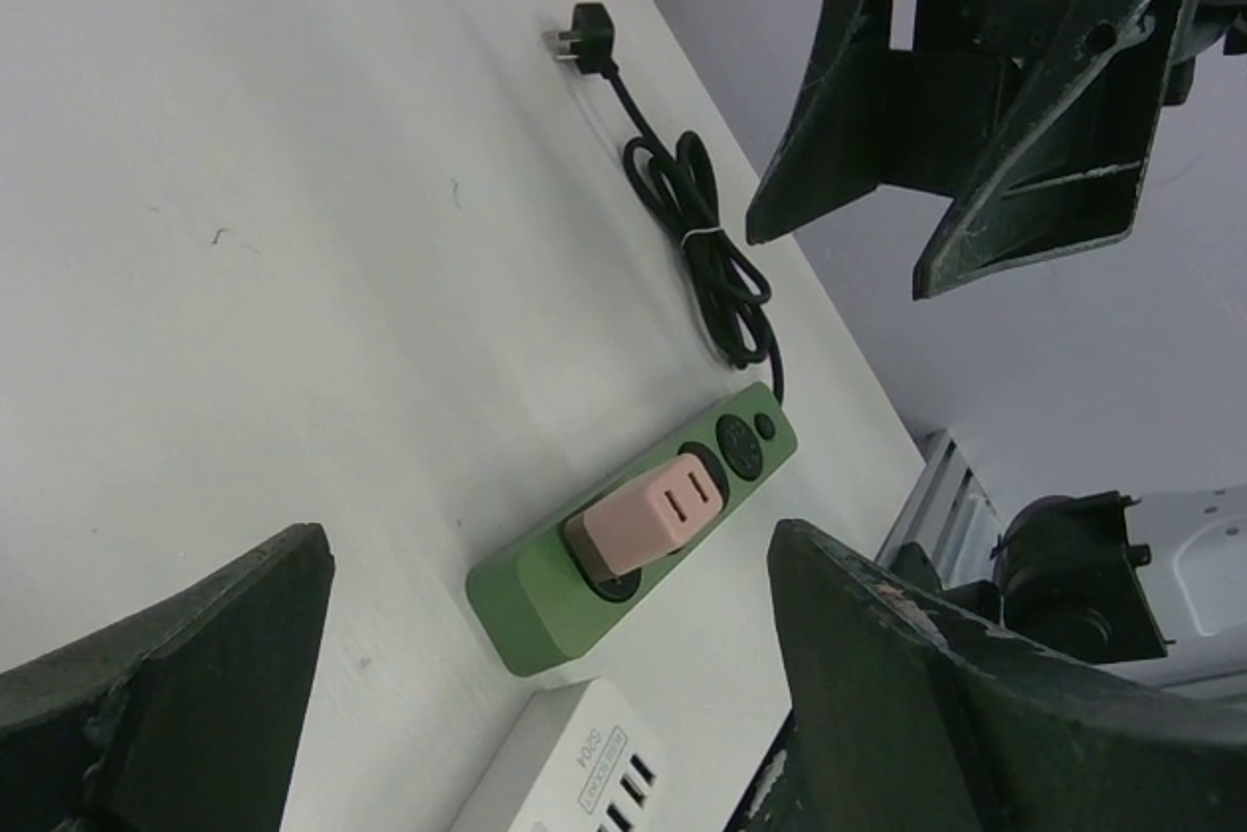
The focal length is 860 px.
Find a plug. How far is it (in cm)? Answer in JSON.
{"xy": [584, 42], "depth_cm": 52.4}
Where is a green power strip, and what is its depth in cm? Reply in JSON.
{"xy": [549, 615], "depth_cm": 30.2}
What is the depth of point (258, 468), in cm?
27.9
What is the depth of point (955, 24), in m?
0.295
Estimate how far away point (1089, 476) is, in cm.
72.5
